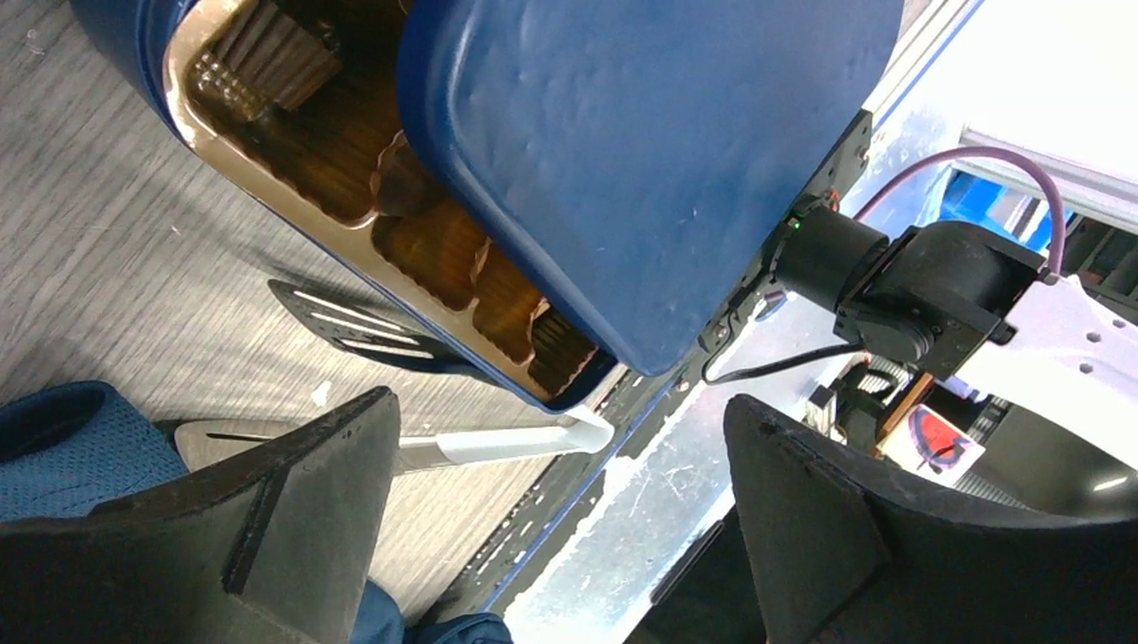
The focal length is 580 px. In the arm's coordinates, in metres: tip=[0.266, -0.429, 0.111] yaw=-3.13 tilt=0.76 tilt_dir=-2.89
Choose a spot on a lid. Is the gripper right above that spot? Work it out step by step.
Lid: at (626, 124)
Going straight down, the gripper lands at: (486, 335)
Offset right in the picture ≈ 0.039 m
Offset up in the picture ≈ 0.056 m
Picture right, in the arm's axes = (cos(yaw), sin(yaw)) = (cos(-3.13), sin(-3.13)) = (-1.000, -0.012)
Picture up, in the arm's axes = (-sin(yaw), cos(yaw)) = (0.012, -1.000)
Move = offset right × picture right + offset up × picture up = 0.039 × (-1.000, -0.012) + 0.056 × (0.012, -1.000) = (-0.038, -0.056) m
Target = tip + move = (0.266, -0.429) + (-0.038, -0.056) = (0.228, -0.485) m
Distance to move = √((-0.038)² + (-0.056)²) = 0.068 m
Lined up (within 0.02 m)? 0.068 ≥ 0.02, so no
